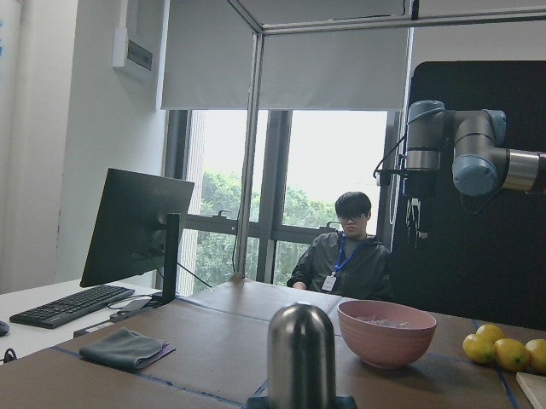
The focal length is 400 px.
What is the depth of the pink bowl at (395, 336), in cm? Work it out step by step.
Actual span ≈ 16.7 cm
Edge pixels: (340, 326), (429, 343)
Apparent span = √((429 - 340)² + (343 - 326)²) = 91 px
Distance from the camera = focal length × actual span / apparent span = 400 × 16.7 / 91 = 73.4 cm
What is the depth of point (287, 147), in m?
2.834
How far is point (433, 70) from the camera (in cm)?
231.1
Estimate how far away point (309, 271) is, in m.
2.313
